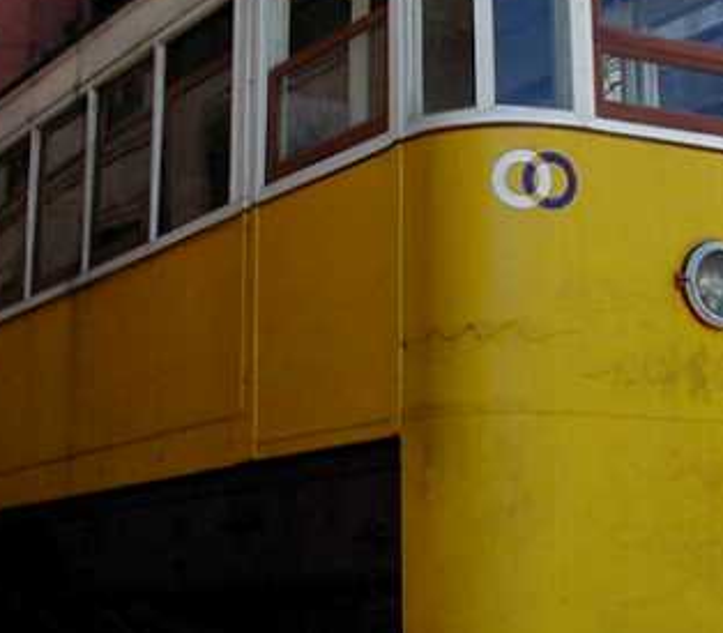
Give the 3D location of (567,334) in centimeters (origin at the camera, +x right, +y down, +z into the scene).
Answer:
(60, 5, 521)

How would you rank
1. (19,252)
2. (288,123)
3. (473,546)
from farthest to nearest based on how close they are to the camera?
(19,252), (288,123), (473,546)

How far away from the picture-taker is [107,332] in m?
7.19

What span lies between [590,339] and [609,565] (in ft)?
2.13

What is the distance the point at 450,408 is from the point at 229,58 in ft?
6.48

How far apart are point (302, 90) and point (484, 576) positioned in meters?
1.91

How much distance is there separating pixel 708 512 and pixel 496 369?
77 cm

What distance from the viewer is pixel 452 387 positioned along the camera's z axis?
514cm

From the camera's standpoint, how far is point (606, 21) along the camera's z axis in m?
5.59

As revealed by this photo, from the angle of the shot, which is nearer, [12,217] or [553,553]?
[553,553]

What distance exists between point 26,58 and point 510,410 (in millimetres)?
16124

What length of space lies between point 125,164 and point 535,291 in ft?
8.40

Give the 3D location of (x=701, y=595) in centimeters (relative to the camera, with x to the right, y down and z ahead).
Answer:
(98, 80, 525)

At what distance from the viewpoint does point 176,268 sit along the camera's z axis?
663cm

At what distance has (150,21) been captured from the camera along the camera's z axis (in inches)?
280

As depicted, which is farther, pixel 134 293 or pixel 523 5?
pixel 134 293

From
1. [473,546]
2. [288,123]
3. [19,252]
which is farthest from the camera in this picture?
[19,252]

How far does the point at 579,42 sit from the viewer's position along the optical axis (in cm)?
551

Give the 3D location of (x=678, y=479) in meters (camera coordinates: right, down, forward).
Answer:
(0.92, 0.48, 5.28)

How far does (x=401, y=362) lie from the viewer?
17.4ft

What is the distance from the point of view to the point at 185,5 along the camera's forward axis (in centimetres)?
685

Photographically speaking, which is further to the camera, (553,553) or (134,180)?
(134,180)

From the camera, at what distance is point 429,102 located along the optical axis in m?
5.46
